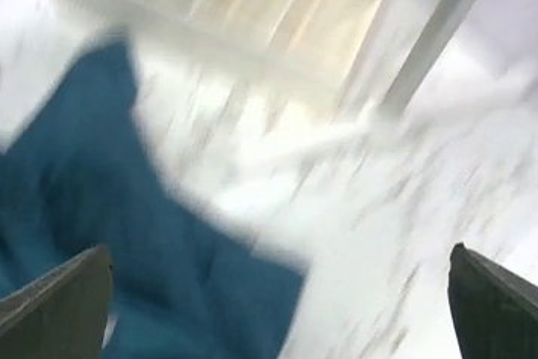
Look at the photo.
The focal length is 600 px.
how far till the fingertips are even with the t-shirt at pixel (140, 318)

I'd say 16.5 centimetres.

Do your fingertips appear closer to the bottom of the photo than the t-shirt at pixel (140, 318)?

No.

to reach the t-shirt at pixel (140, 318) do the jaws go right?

no

